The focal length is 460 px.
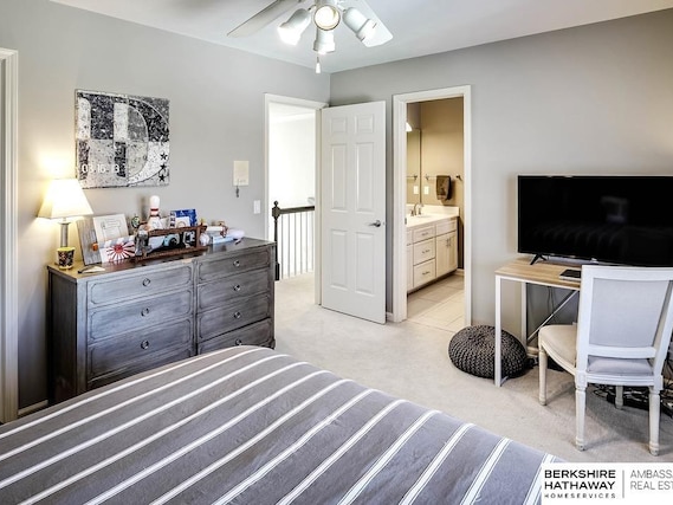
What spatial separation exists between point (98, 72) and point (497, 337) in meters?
3.18

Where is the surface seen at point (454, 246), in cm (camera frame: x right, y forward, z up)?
(160, 633, 8)

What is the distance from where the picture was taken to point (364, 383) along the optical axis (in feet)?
10.7

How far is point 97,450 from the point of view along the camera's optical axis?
117 centimetres

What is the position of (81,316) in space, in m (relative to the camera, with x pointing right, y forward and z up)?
(-1.37, 2.46, -0.34)

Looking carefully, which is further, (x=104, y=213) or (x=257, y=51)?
(x=257, y=51)

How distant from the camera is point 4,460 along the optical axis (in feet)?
3.63

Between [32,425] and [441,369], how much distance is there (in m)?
2.78

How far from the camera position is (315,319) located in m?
4.61

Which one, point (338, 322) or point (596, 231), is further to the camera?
point (338, 322)

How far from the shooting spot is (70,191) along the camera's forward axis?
268cm

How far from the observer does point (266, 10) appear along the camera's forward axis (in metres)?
2.32

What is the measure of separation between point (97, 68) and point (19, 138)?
696 mm

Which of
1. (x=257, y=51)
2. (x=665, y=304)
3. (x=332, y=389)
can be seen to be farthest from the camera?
(x=257, y=51)

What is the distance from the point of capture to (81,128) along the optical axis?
2893 mm

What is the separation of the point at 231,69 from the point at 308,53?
0.70m

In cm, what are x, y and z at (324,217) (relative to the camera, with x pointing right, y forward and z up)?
(-12, 486, 37)

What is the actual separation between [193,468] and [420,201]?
5.79 metres

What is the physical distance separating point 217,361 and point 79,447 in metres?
0.64

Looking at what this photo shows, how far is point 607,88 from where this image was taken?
3300 mm

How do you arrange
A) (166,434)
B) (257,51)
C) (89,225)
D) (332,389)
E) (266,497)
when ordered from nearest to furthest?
(266,497)
(166,434)
(332,389)
(89,225)
(257,51)

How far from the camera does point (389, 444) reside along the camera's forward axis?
4.07 ft

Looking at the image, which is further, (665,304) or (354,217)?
(354,217)
